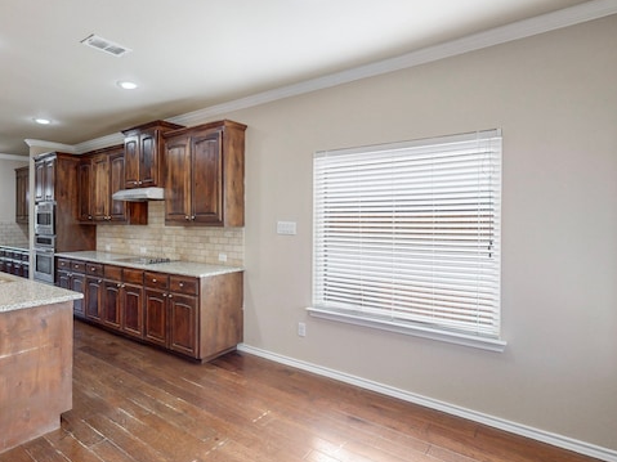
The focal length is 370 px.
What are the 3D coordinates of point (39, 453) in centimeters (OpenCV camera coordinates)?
(-160, 132, 219)

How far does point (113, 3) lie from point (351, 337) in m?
2.96

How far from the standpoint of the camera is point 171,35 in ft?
8.23

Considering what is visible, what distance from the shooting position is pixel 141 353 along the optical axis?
3.82 metres

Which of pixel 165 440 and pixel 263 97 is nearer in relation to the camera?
pixel 165 440

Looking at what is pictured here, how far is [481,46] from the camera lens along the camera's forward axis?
2.57 m

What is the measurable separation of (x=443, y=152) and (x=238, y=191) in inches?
81.8

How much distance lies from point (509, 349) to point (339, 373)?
1405mm

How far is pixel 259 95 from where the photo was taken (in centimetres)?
372

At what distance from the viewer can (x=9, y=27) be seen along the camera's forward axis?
7.73 feet

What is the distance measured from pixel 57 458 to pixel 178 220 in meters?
2.49

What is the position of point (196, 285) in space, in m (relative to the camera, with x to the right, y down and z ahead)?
(-1.09, 0.52, 3.54)

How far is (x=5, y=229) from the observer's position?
7046 mm

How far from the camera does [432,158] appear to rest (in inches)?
110

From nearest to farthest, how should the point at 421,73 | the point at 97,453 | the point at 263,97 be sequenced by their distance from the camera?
the point at 97,453
the point at 421,73
the point at 263,97

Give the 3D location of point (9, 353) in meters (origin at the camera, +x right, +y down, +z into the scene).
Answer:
(-1.81, 0.74, 2.20)

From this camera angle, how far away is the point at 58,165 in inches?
212

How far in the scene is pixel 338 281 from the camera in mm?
3342

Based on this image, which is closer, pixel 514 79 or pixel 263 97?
pixel 514 79

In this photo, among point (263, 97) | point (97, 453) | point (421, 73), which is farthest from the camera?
point (263, 97)

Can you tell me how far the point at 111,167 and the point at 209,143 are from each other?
7.01 feet

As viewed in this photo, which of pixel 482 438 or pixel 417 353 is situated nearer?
pixel 482 438

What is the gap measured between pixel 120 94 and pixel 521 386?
4.30 m
